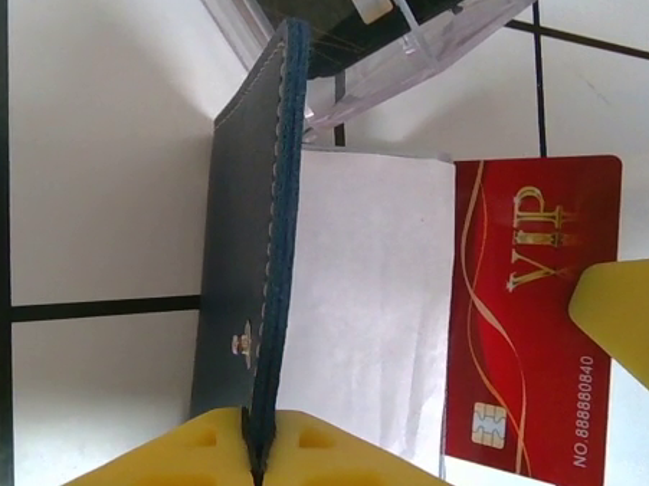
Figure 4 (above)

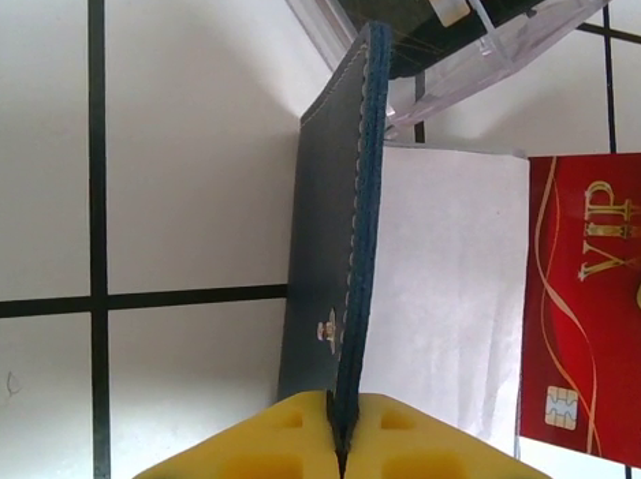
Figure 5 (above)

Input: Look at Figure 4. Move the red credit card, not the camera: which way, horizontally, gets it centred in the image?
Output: left
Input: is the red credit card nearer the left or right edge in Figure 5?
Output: right
